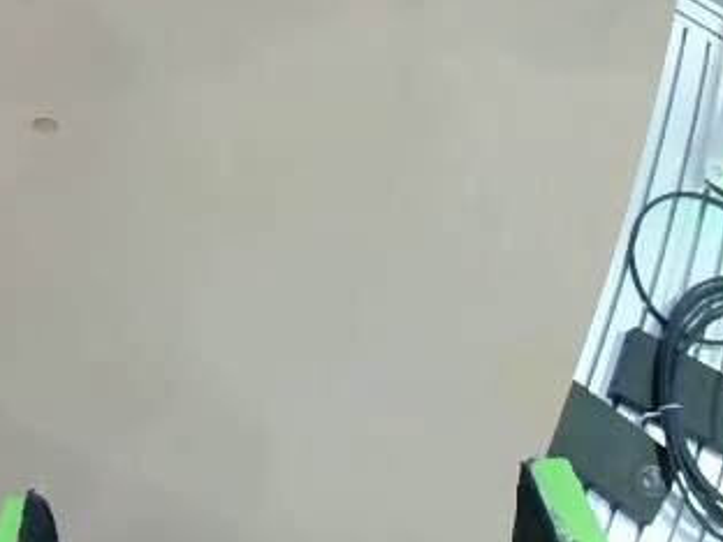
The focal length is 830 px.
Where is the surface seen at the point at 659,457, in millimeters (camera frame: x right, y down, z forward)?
(219, 133, 574)

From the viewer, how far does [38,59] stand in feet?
1.45

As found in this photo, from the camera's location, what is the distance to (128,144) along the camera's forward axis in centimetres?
43.8

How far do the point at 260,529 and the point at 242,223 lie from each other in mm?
159

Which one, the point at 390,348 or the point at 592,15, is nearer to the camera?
the point at 390,348

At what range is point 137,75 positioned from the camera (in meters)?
0.45

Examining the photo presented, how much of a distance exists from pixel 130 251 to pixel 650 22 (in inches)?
15.64

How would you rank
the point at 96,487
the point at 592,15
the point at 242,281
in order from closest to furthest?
the point at 96,487, the point at 242,281, the point at 592,15

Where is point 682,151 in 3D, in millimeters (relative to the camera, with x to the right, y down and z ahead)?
(279, -102, 686)

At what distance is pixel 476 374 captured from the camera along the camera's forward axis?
0.44 metres

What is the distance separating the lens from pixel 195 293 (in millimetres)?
419

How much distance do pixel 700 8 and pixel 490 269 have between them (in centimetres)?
45.4

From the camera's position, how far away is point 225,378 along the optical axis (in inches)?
16.05

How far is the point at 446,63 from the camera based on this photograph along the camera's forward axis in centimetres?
50.6

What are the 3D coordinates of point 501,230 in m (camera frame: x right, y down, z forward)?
(0.081, -0.023, 0.474)

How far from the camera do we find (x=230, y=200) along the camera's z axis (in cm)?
44.1

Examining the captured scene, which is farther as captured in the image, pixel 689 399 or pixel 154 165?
pixel 689 399

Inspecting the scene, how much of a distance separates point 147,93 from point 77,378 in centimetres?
16.6

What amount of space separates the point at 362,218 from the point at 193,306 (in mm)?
105

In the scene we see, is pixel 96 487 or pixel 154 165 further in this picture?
pixel 154 165

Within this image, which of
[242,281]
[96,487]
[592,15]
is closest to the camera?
[96,487]

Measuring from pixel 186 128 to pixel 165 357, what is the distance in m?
0.13

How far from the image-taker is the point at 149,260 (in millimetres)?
419
